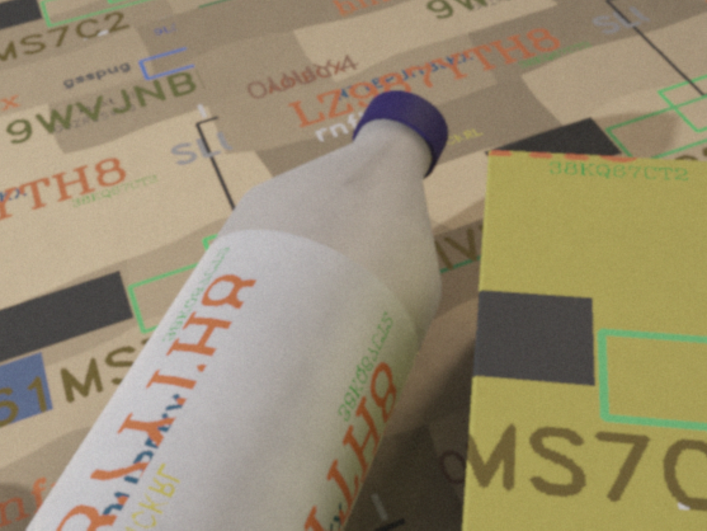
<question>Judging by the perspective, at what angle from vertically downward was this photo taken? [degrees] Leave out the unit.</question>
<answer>40</answer>
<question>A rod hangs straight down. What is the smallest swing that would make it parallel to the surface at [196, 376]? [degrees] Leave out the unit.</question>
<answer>82</answer>
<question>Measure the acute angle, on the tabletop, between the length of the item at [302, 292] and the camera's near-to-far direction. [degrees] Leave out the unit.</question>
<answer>26</answer>
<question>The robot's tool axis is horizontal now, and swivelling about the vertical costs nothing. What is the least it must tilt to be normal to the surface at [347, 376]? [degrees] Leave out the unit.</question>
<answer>40</answer>
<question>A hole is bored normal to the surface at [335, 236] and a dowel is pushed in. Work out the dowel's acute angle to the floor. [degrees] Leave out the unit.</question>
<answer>72</answer>
